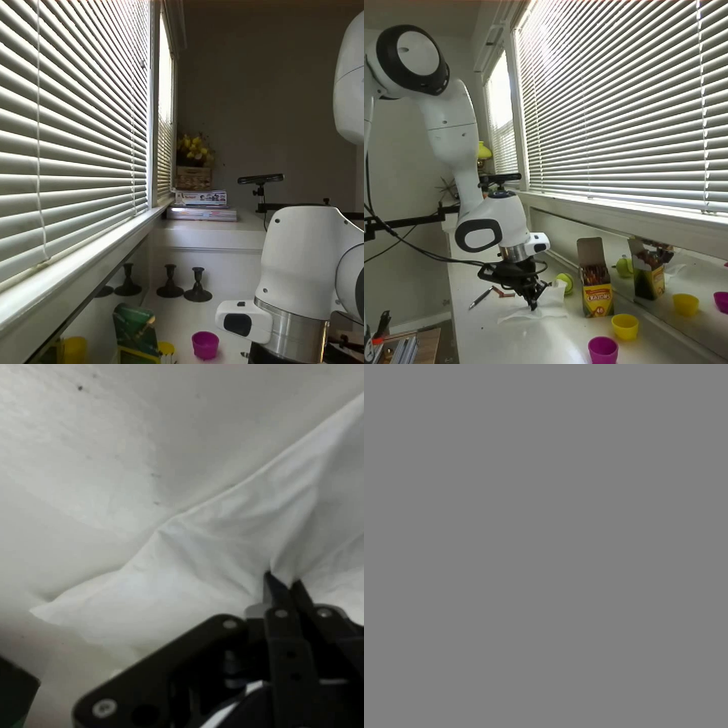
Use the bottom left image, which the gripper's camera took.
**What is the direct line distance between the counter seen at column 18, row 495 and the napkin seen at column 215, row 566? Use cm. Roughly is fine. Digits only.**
8

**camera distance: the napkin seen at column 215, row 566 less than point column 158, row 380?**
no

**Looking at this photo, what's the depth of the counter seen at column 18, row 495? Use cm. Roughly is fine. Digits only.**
15

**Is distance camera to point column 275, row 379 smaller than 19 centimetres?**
yes

